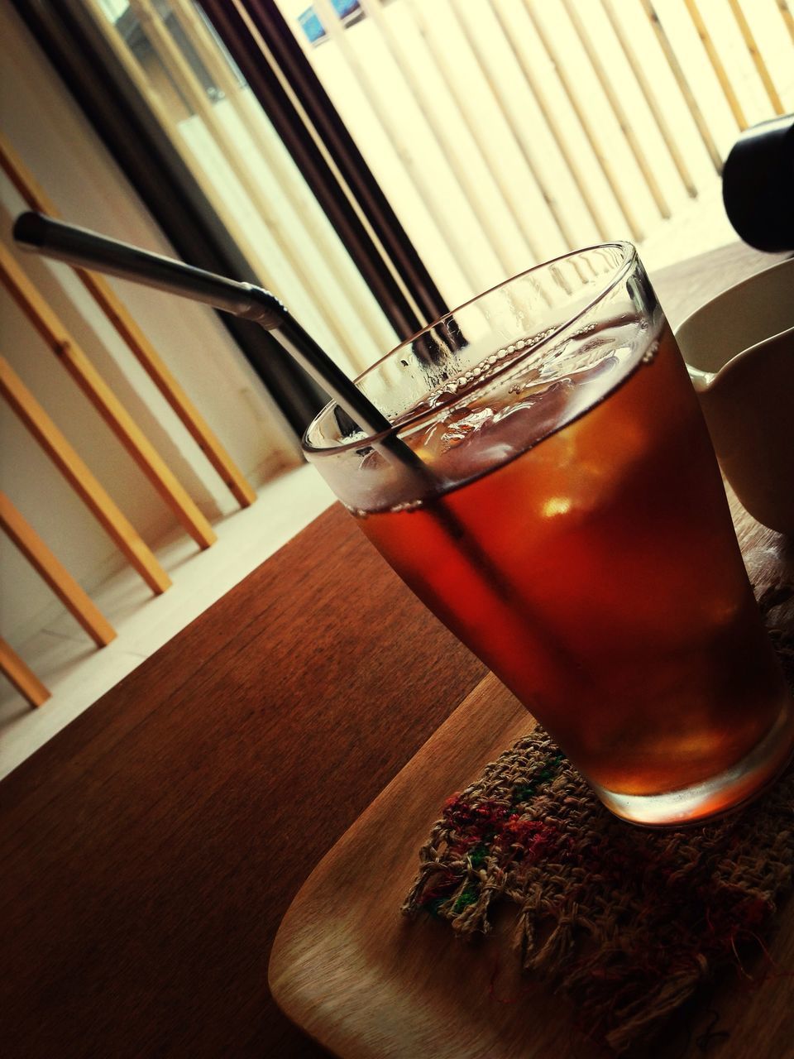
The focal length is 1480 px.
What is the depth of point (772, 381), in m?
0.372
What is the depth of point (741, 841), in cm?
33.2
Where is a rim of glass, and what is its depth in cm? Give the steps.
Location: (495, 373)
Endpoints: (304, 449), (634, 246)
Apparent size = √((634 - 304)² + (449 - 246)²) = 387 px
Physical size ≈ 8.6 cm
Depth = focal length · physical size / apparent size = 1480 · 8.6 / 387 = 32.9 cm
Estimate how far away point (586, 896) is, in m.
0.340
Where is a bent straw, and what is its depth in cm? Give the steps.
Location: (298, 347)
Endpoints: (31, 212), (577, 665)
Apparent size = √((577 - 31)² + (665 - 212)²) = 709 px
Physical size ≈ 15.1 cm
Depth = focal length · physical size / apparent size = 1480 · 15.1 / 709 = 31.5 cm
